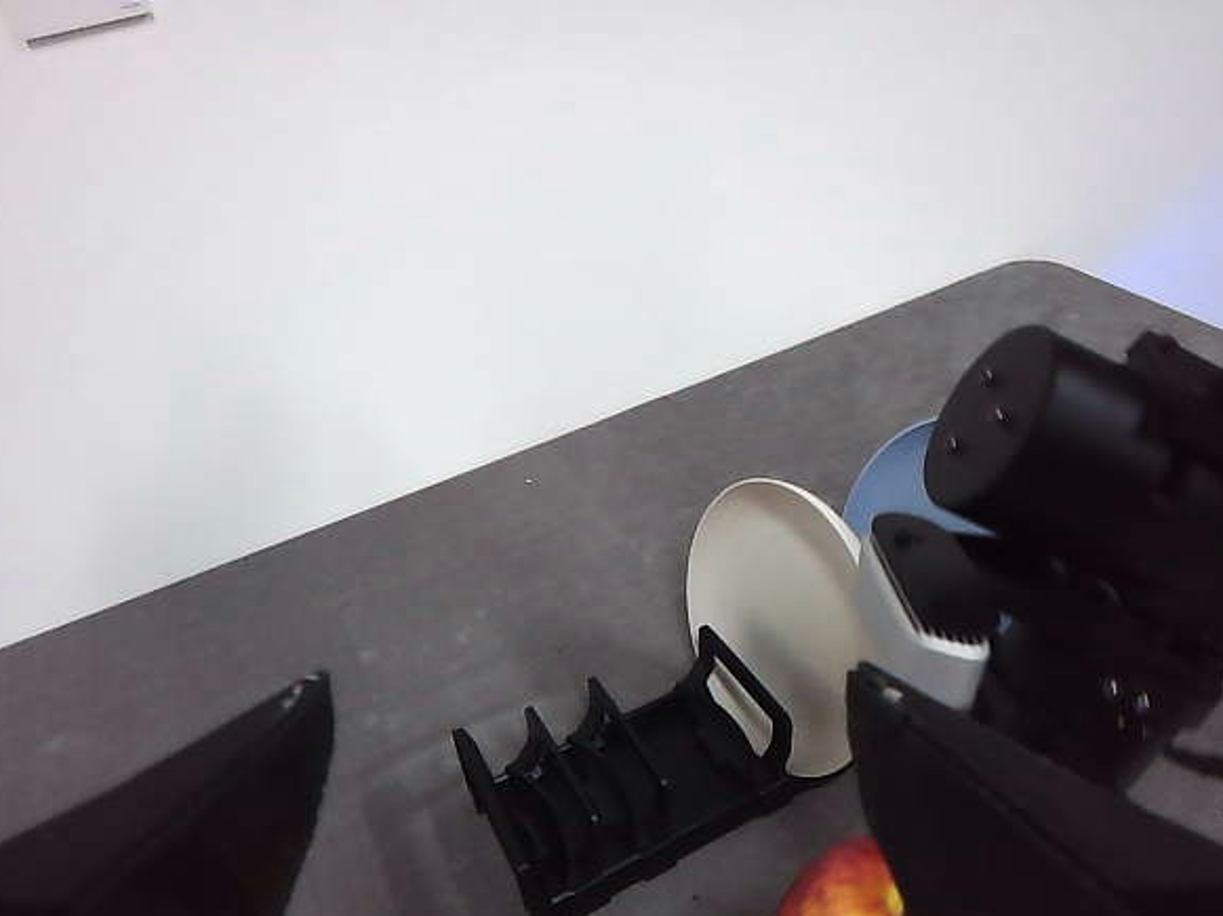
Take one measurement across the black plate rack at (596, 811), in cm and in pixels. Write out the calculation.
Actual size: about 12.7 cm
Edge pixels: (594, 679), (676, 857)
Apparent size = sqrt((676 - 594)^2 + (857 - 679)^2) = 196 px
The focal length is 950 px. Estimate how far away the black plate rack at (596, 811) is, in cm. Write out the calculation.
Depth = focal length * actual size / apparent size = 950 * 12.7 / 196 = 61.6 cm
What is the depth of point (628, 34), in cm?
83.6
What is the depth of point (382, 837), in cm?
67.5
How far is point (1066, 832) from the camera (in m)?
0.09
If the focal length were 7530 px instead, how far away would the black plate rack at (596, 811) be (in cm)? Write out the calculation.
Depth = focal length * actual size / apparent size = 7530 * 12.7 / 196 = 487.9 cm
